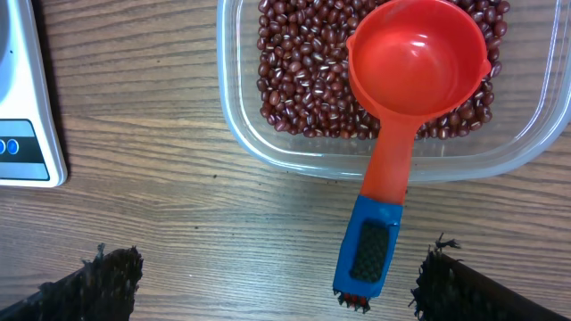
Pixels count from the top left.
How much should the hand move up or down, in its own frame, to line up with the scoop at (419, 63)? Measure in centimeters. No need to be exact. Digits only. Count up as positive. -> 5
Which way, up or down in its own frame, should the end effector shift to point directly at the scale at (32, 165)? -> down
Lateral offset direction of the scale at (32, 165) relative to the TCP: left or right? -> left
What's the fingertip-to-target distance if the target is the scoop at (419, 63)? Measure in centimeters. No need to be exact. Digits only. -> 13
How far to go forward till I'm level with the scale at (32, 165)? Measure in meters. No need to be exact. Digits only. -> 0.15
